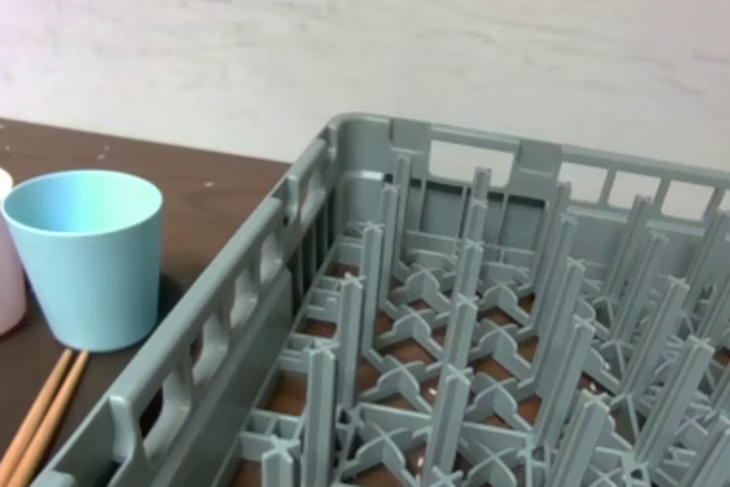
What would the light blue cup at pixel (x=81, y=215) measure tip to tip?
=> About 4.0 in.
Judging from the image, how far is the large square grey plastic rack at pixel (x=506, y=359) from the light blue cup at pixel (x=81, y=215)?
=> About 10.3 in.
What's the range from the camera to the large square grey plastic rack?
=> About 15.0 in.
